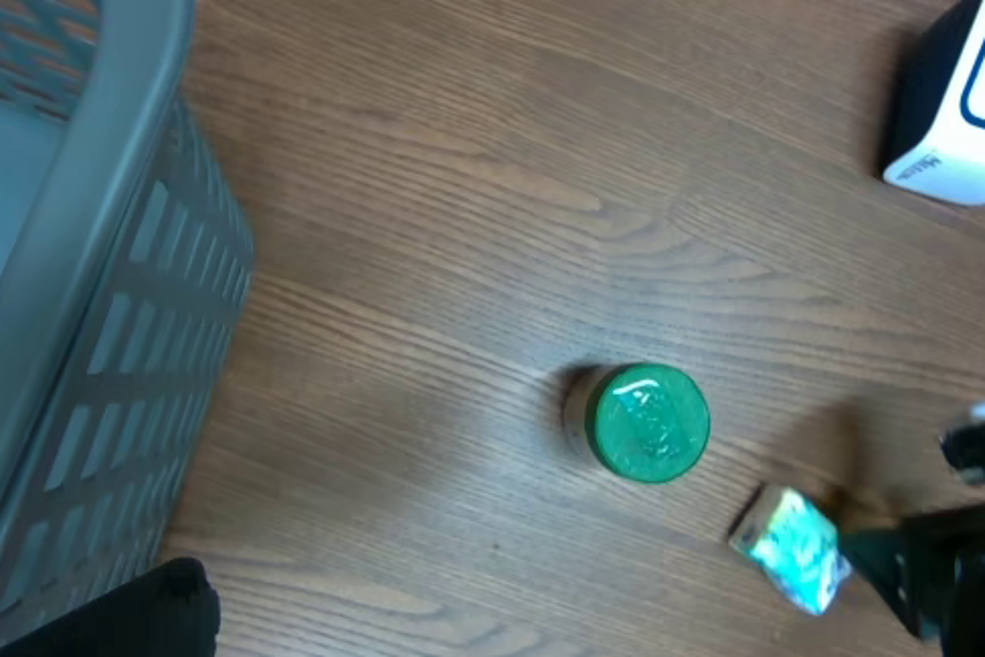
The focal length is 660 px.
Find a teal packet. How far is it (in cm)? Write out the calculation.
Location: (783, 534)
Edges: (750, 505), (838, 586)
Span in pixels = sqrt((838 - 750)^2 + (586 - 505)^2) = 120 px
True span: about 7.5 cm
Distance = focal length * true span / span in pixels = 660 * 7.5 / 120 = 41.2 cm
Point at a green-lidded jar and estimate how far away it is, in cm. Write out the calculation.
Location: (636, 403)
Edges: (638, 364), (638, 480)
Span in pixels = 480 - 364 = 116 px
True span: about 6.2 cm
Distance = focal length * true span / span in pixels = 660 * 6.2 / 116 = 35.3 cm
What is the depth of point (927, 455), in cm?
47.3
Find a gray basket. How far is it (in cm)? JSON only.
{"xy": [69, 235], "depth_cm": 13.2}
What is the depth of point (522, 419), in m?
0.43
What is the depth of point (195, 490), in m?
0.40
